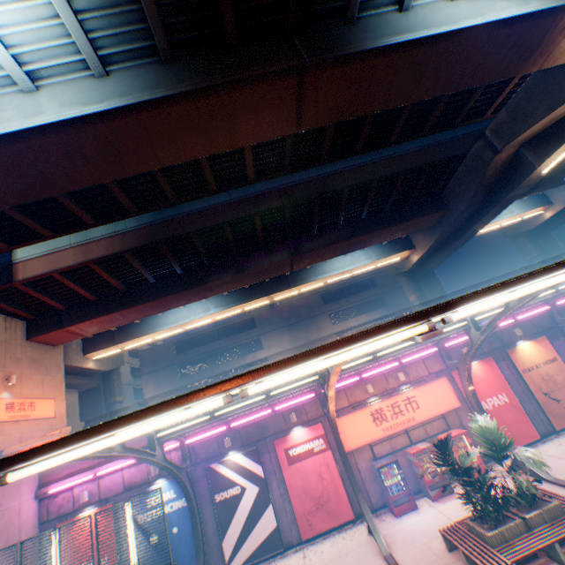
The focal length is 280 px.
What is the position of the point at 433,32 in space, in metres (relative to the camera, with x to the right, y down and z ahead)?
(4.29, -7.09, 8.01)

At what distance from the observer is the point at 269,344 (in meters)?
37.1

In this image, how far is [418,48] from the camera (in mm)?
8195

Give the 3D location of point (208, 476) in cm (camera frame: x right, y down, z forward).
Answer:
(-365, 959, 1398)

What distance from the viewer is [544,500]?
882 cm

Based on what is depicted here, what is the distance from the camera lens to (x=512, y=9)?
841 centimetres

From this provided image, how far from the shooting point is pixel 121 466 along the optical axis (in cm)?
1412

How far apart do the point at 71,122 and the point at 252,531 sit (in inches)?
676

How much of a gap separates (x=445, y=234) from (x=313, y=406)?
618 inches

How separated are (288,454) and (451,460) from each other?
7.72 m

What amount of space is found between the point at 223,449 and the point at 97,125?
48.1 feet

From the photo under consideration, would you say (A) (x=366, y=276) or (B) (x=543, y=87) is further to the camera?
(A) (x=366, y=276)

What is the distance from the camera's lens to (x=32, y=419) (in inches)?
581

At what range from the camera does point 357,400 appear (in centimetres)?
1533

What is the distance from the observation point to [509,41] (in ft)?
29.5

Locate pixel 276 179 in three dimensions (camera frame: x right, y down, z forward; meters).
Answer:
(-0.32, -5.76, 15.83)

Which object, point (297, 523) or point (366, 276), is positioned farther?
point (366, 276)

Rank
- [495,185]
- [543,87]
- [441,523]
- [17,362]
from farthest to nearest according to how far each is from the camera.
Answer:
[495,185]
[17,362]
[543,87]
[441,523]

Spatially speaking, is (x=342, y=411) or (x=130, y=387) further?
(x=130, y=387)

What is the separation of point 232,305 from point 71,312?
1022 centimetres

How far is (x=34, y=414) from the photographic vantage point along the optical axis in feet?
48.9

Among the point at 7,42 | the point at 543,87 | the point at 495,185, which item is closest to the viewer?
the point at 7,42

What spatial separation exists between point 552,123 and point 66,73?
19.3 metres
